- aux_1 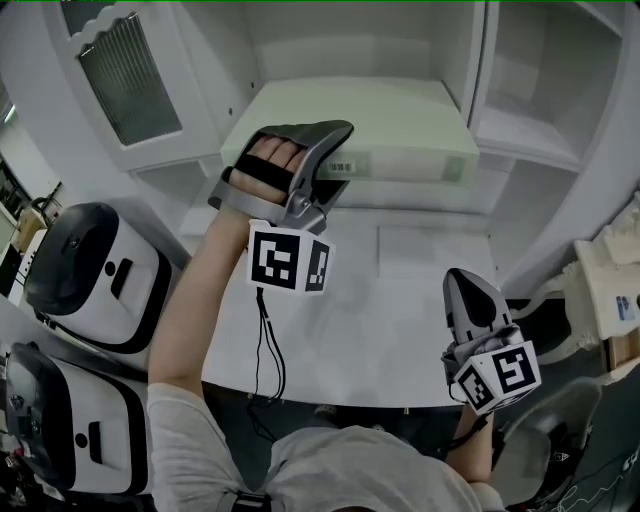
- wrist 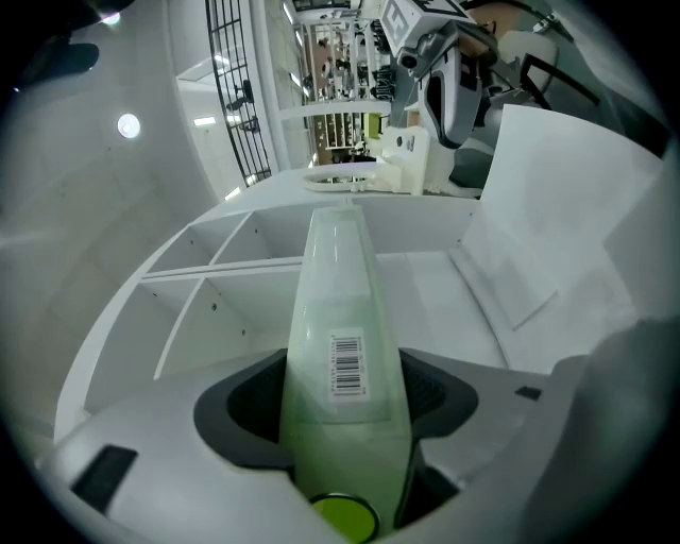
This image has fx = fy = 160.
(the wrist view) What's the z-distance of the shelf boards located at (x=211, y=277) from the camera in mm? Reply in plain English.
The camera is 271 mm from the shelf boards located at (x=211, y=277).
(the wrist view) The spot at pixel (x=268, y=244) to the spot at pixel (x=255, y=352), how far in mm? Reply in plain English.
My estimate is 369 mm.
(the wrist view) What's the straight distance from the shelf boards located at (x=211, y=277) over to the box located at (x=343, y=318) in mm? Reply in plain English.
About 309 mm apart.
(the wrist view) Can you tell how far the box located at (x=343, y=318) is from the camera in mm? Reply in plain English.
102 mm, roughly.
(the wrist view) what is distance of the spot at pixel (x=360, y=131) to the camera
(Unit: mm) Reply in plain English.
Somewhere near 5231 mm.
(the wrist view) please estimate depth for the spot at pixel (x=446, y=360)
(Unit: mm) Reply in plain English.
It's roughly 71 mm from the lens.
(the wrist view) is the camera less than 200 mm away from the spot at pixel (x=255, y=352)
No.
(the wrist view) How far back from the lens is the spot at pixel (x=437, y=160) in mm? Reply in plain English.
811 mm or so.
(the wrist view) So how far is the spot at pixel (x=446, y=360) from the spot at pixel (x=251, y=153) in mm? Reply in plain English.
It's about 5192 mm.
